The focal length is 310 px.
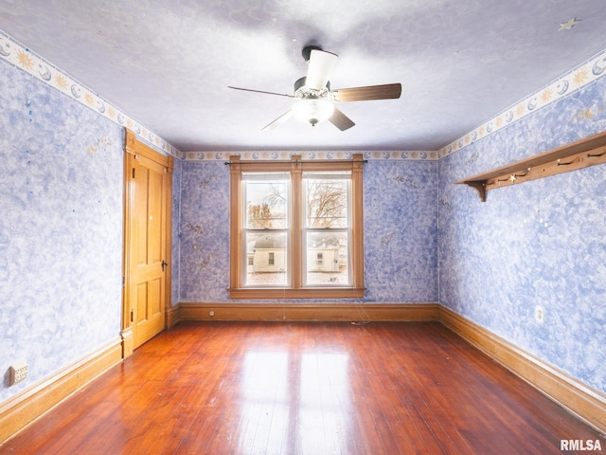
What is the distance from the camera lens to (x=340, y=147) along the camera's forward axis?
14.6 ft

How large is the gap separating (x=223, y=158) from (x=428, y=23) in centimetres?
342

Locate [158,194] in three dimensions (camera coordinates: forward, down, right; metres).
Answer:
(4.02, -0.42, -1.86)

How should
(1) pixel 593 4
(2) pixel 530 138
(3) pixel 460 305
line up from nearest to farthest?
(1) pixel 593 4 < (2) pixel 530 138 < (3) pixel 460 305

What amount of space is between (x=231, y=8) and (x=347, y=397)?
274 cm

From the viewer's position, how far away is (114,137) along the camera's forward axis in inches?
122

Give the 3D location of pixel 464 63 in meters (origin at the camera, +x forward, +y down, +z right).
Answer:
(2.24, -1.18, 1.16)

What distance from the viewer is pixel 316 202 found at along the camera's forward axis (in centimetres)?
471

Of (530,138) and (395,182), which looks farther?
(395,182)

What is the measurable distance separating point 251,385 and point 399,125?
10.1ft

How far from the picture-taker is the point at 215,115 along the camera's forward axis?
3201 millimetres

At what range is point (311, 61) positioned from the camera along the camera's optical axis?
5.85ft

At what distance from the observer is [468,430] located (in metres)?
2.05

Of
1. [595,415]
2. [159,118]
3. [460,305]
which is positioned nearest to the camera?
[595,415]

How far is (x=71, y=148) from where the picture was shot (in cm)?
254

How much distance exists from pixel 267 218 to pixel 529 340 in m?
3.39

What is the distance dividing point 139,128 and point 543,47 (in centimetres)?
375

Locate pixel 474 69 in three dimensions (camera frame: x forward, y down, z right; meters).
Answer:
(2.33, -1.18, 1.28)

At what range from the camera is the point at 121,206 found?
3.25 metres

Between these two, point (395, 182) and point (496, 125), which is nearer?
point (496, 125)

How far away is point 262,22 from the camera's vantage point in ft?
5.90

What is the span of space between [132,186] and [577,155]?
13.1ft

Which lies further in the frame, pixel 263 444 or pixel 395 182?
pixel 395 182
